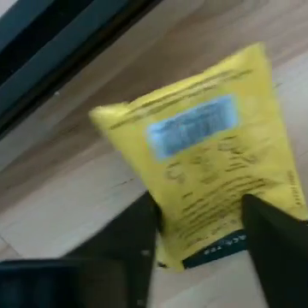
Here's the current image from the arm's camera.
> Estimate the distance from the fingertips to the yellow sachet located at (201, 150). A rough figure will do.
The yellow sachet located at (201, 150) is located 0.03 m from the end effector's fingertips.
